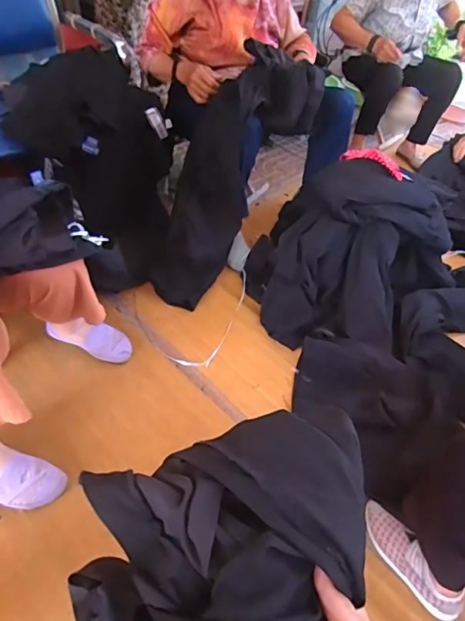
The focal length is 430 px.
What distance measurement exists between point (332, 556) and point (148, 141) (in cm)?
120.9

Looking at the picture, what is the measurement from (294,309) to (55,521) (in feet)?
2.417

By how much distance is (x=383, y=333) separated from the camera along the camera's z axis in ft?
3.835

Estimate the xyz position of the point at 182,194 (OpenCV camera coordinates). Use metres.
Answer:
(-0.143, -0.335, 1.247)

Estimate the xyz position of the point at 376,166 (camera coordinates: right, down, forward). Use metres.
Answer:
(0.426, -0.429, 1.282)

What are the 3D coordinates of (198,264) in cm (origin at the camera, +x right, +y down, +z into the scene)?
(-9.6, -12.9, 121.1)

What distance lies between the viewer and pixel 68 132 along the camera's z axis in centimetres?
113.6

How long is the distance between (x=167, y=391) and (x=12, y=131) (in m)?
0.774

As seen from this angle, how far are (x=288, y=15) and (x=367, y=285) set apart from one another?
944mm

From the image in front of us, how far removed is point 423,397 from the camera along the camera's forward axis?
1.060 m

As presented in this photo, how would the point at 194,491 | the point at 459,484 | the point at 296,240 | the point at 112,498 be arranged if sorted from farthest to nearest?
the point at 296,240, the point at 459,484, the point at 112,498, the point at 194,491

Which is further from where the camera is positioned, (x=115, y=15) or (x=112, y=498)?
(x=115, y=15)

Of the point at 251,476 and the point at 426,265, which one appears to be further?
the point at 426,265

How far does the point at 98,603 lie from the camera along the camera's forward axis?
336 millimetres

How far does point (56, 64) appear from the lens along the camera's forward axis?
3.844ft

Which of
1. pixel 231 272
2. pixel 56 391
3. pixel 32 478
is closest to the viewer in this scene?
pixel 32 478

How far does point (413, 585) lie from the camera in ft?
2.587

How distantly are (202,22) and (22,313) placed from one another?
0.989 m

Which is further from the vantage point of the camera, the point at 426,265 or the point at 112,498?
the point at 426,265

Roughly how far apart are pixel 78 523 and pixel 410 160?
6.477 ft

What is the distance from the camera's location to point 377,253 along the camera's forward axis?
3.825 ft

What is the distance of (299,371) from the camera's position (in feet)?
3.730

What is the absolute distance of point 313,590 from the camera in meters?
0.339
